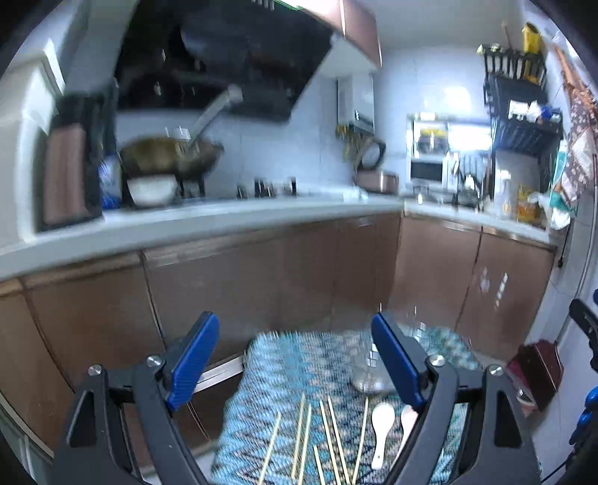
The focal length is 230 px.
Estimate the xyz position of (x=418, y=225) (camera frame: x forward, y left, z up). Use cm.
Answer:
(107.3, -63.8, 13.8)

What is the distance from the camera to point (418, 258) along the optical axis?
1.104 meters

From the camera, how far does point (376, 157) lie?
158.7 centimetres

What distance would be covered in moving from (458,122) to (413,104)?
0.386m

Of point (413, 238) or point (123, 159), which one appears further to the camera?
point (413, 238)

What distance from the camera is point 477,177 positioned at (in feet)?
3.396

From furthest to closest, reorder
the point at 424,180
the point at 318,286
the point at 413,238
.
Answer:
1. the point at 424,180
2. the point at 413,238
3. the point at 318,286

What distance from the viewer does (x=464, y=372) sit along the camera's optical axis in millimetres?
67

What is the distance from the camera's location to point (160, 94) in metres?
0.591

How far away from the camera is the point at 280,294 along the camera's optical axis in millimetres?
598

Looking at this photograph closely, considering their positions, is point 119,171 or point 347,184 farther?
point 347,184

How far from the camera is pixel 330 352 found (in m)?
0.522

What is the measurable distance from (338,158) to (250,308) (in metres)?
1.343

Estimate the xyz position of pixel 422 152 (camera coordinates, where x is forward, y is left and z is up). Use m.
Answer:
(1.402, -0.942, 0.742)

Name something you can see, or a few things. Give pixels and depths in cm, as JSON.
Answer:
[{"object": "chopsticks", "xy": [305, 444], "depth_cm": 28.2}, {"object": "zigzag cloth", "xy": [284, 377], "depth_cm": 44.3}]

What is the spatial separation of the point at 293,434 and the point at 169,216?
0.440 meters

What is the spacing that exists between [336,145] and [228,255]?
134.6 centimetres

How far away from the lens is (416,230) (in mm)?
1087
